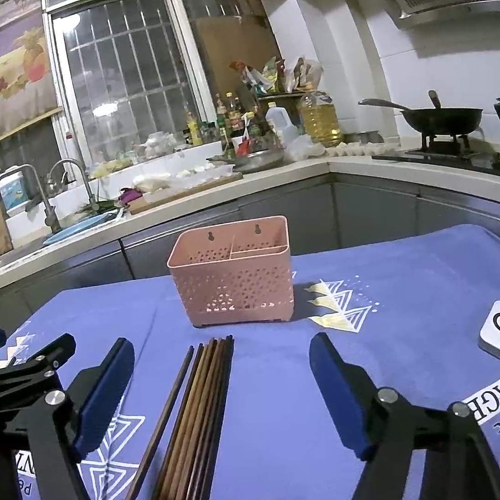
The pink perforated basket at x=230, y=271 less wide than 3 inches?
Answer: Nope.
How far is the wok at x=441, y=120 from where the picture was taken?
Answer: 21.2 inches.
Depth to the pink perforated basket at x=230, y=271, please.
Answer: 14.1 inches.
